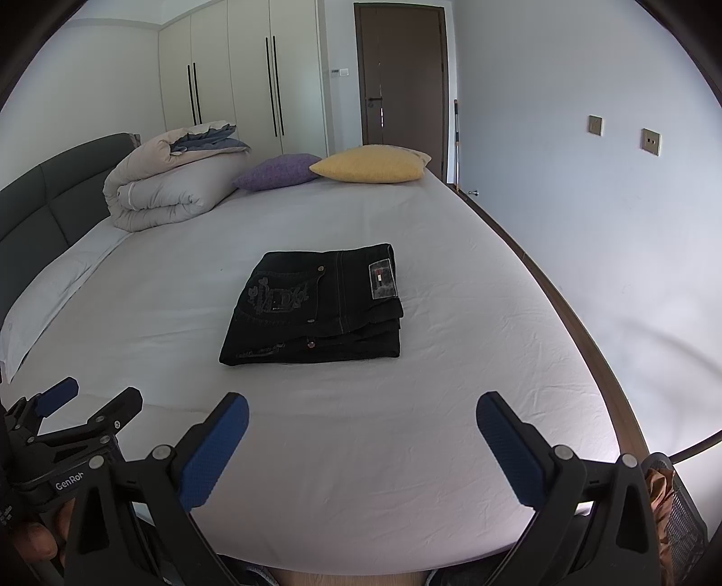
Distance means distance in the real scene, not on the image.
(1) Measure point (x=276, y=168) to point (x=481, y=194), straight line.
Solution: approx. 2.02 meters
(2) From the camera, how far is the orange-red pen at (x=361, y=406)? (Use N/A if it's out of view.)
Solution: N/A
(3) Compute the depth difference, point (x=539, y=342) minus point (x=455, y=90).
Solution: approx. -1.98 meters
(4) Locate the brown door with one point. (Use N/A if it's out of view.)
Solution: (x=402, y=77)
